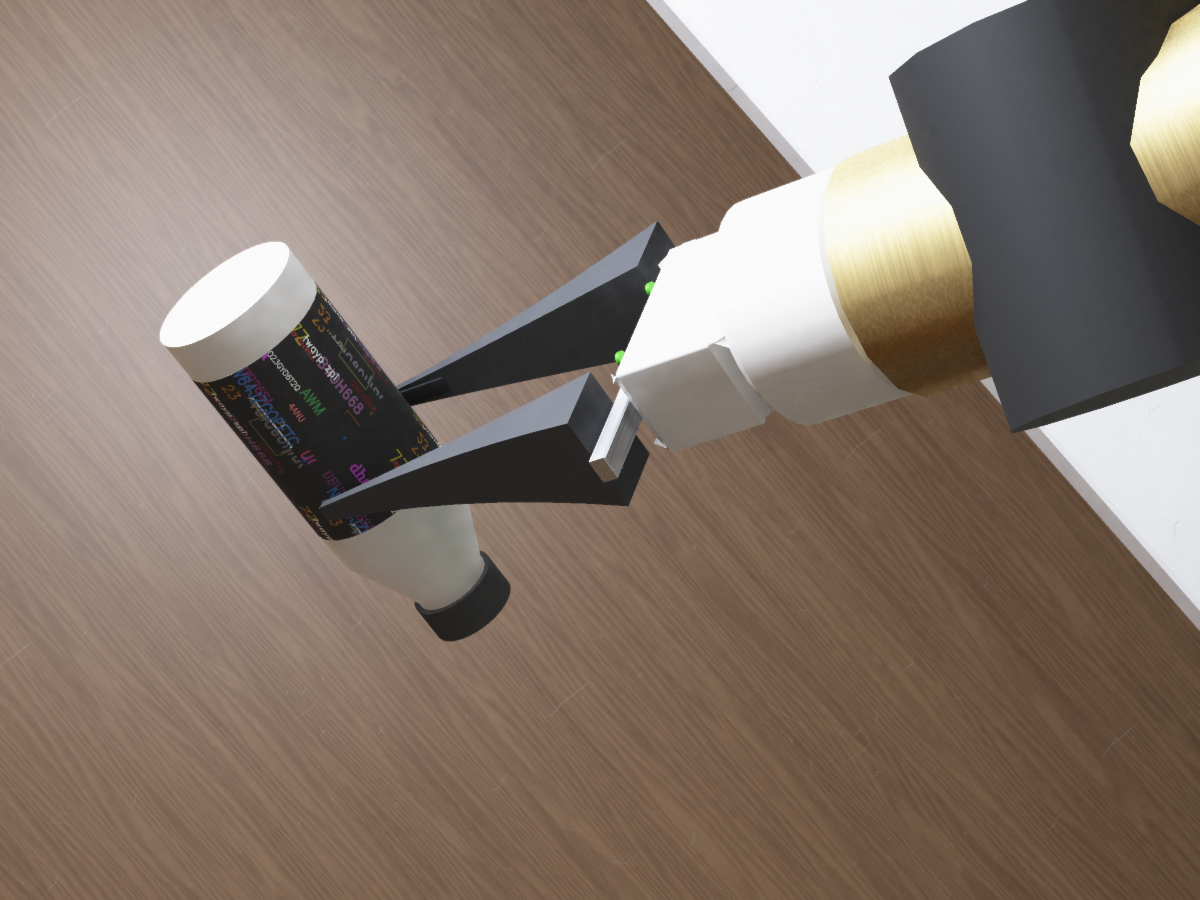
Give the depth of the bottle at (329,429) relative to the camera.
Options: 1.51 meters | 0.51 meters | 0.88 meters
0.88 meters
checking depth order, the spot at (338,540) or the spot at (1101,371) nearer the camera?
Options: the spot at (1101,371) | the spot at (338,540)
the spot at (1101,371)
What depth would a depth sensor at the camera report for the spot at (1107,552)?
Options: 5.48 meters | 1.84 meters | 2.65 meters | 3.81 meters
1.84 meters
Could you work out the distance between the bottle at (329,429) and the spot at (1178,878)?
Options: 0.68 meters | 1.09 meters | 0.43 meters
1.09 meters
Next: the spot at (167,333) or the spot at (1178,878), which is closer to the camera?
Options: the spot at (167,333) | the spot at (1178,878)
the spot at (167,333)
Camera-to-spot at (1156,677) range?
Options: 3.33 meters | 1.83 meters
1.83 meters
